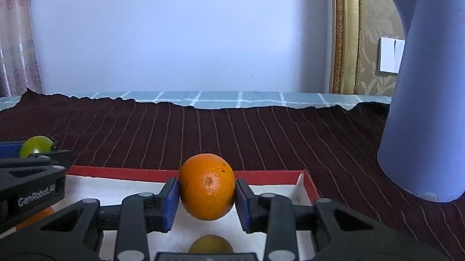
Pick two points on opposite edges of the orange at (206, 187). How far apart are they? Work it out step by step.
True span ~ 3.7 cm
Opposite edges: (206, 153), (206, 220)
Apparent span = 220 - 153 = 67 px
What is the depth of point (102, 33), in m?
0.865
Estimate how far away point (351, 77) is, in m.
0.581
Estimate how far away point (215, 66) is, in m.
0.801
